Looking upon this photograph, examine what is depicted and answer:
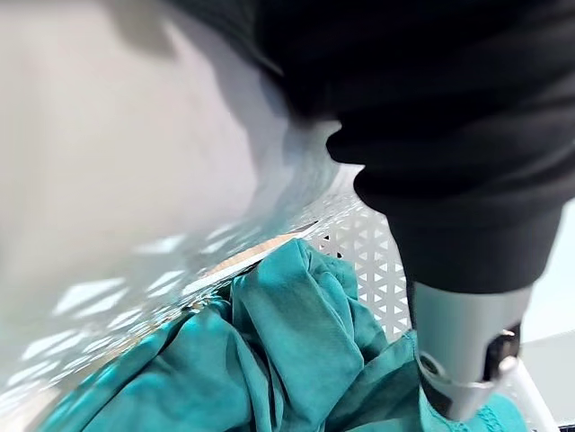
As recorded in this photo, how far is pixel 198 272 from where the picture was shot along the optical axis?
9.7 cm

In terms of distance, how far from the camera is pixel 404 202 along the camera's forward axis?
0.061 metres

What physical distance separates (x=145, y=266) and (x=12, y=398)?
0.083m

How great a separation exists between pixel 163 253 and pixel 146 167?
23 mm

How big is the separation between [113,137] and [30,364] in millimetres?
74

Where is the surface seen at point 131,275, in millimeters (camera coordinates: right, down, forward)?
(-37, 12, 62)

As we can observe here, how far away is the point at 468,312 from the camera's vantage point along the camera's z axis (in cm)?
6.9

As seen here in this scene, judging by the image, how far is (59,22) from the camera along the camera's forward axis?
1.25 inches

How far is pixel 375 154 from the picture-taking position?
60 millimetres

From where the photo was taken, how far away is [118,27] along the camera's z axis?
3.4 cm

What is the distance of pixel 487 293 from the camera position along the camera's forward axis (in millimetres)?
64

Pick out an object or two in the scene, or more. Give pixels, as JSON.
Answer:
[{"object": "teal garment", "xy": [270, 361]}, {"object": "wall", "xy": [368, 244]}]

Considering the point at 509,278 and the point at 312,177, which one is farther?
the point at 312,177

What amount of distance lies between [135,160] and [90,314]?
0.046 metres

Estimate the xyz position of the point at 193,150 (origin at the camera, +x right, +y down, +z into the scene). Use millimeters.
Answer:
(-18, -13, 49)

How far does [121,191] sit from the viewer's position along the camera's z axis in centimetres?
4.7

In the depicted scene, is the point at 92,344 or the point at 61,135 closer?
the point at 61,135

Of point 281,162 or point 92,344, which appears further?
point 92,344
